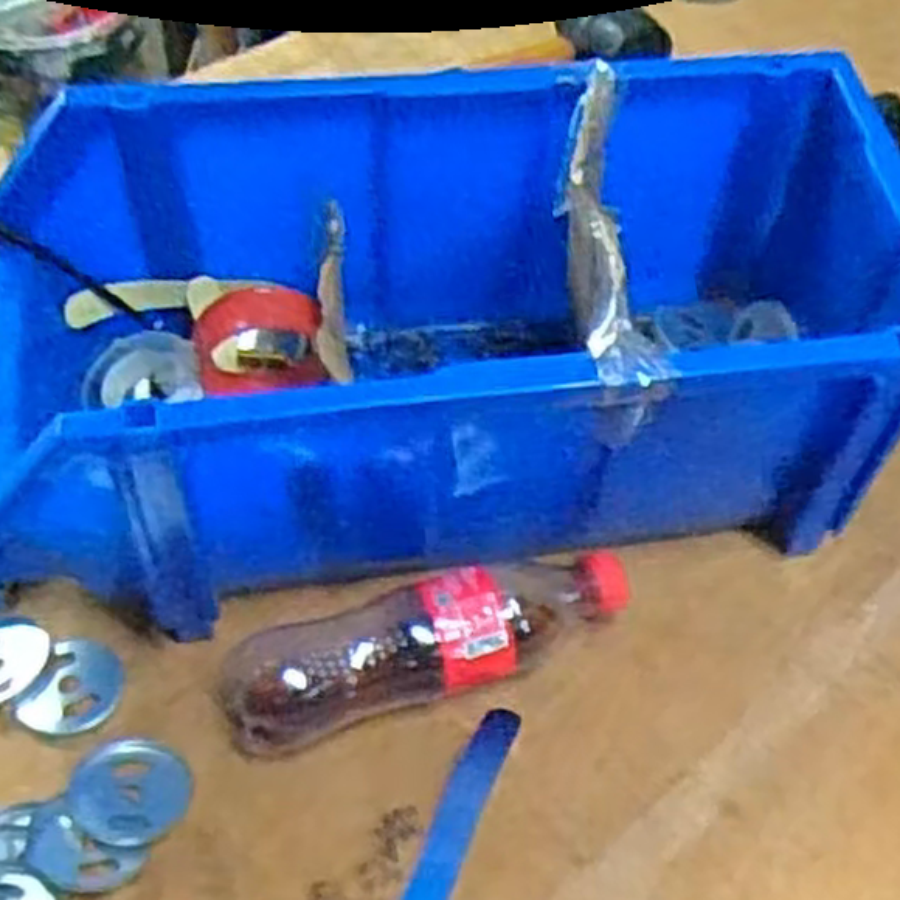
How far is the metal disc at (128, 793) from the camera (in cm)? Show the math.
Opposite edges: (63, 796), (192, 796)
True size: about 5.7 cm
Apparent size = 192 - 63 = 129 px
Focal length: about 1190 px
Depth = focal length * true size / apparent size = 1190 * 5.7 / 129 = 52.6 cm
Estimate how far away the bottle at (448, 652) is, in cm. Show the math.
Opposite edges: (222, 710), (627, 575)
True size: about 20.1 cm
Apparent size = sqrt((627 - 222)^2 + (710 - 575)^2) = 427 px
Depth = focal length * true size / apparent size = 1190 * 20.1 / 427 = 56.0 cm
